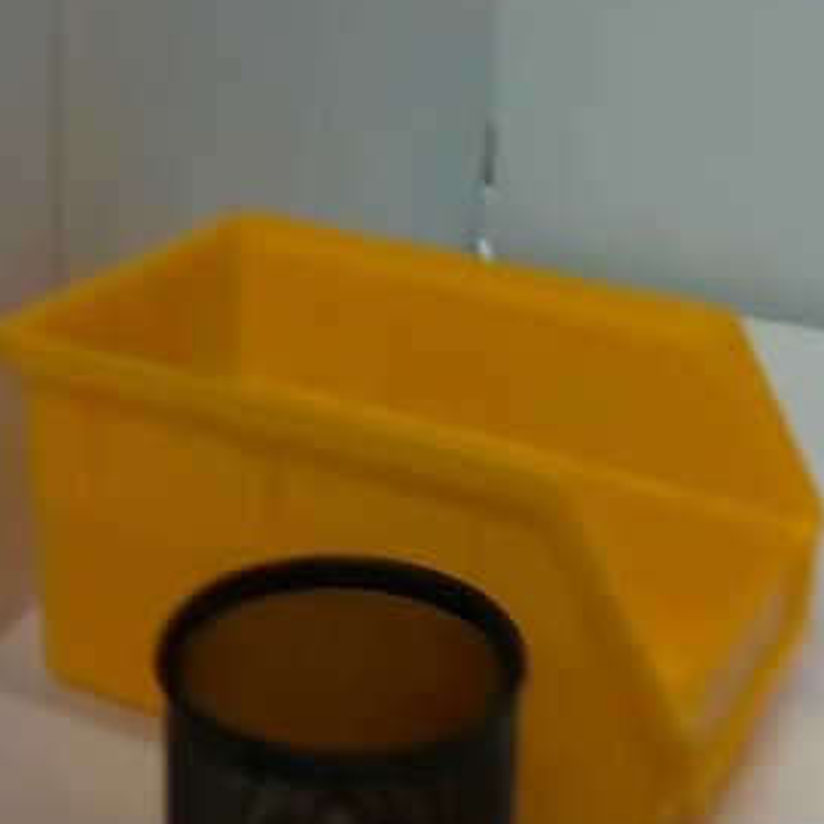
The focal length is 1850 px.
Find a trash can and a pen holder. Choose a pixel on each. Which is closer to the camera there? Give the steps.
Trash can: at (343, 788), depth ≈ 37.9 cm
Pen holder: at (343, 712), depth ≈ 45.9 cm
Depths: 37.9 < 45.9
Closer: trash can
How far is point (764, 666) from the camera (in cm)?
54.9
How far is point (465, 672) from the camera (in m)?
0.440
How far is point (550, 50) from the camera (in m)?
0.957
